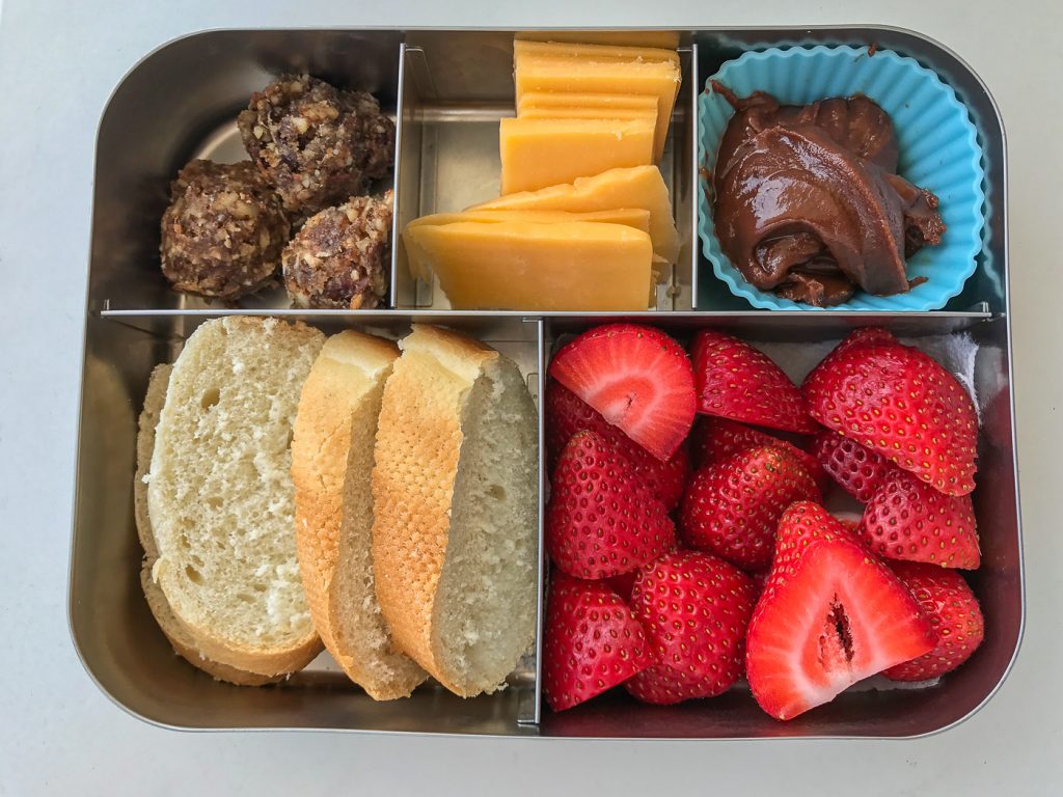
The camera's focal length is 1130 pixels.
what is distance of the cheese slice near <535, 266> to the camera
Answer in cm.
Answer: 24.5 centimeters
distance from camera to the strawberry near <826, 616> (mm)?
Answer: 228 millimeters
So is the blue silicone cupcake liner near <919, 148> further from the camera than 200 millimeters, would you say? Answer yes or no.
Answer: yes
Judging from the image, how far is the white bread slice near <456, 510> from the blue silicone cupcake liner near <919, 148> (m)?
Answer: 0.133 meters
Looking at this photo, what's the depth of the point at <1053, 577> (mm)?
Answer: 259 millimeters
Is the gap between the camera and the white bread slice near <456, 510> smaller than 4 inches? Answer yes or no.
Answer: no
